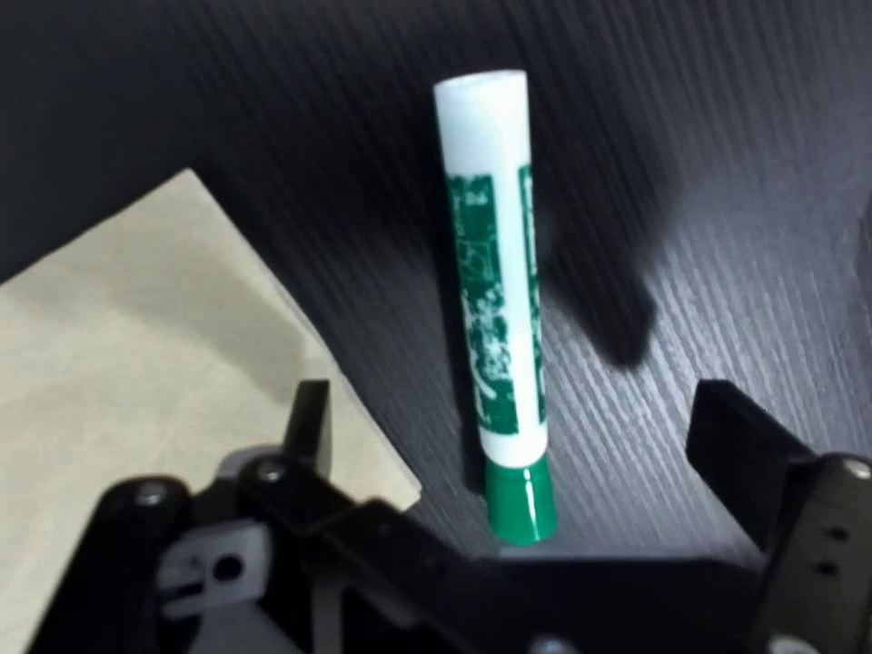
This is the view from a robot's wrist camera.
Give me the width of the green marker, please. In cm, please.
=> 1.7
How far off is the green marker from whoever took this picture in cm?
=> 14.8
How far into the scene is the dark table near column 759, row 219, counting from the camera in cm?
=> 16.2
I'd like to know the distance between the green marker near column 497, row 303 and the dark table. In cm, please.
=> 7.0
